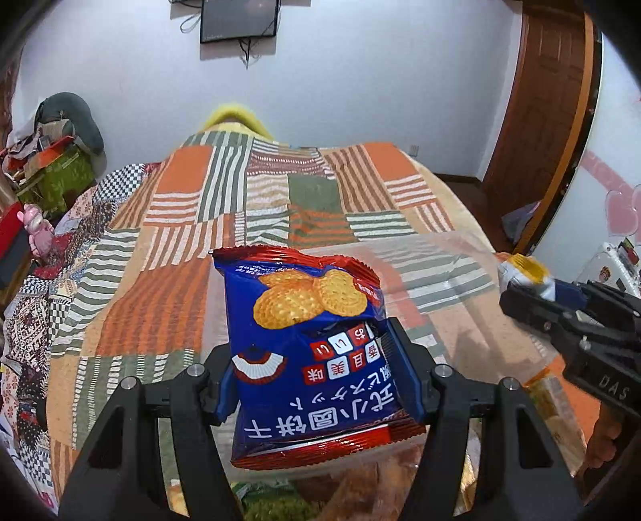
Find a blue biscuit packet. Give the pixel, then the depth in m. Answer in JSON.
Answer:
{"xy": [297, 321], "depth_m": 0.082}

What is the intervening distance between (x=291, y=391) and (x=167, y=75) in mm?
1543

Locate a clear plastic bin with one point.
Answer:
(441,257)

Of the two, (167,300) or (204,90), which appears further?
(204,90)

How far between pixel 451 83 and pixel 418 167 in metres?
1.428

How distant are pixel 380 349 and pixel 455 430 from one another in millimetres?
46

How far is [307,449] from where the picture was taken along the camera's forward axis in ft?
0.219

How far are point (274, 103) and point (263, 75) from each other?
0.632 ft

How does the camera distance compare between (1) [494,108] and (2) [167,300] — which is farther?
(1) [494,108]

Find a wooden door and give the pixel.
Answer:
[537,100]

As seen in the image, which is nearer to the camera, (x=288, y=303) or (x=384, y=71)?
(x=288, y=303)

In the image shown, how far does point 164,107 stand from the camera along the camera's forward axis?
3.220 feet

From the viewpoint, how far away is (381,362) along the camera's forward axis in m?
0.085

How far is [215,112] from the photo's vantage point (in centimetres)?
112.4

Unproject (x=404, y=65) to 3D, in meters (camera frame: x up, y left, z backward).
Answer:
(1.231, -0.534, -1.142)

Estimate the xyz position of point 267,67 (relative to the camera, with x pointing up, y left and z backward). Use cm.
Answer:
(104.5, 29.3, -102.3)

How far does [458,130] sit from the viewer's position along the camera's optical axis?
61.58 inches

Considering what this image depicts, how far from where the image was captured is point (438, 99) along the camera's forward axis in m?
1.348

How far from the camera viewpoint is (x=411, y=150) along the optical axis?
1.642m

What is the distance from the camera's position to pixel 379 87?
1.240 m
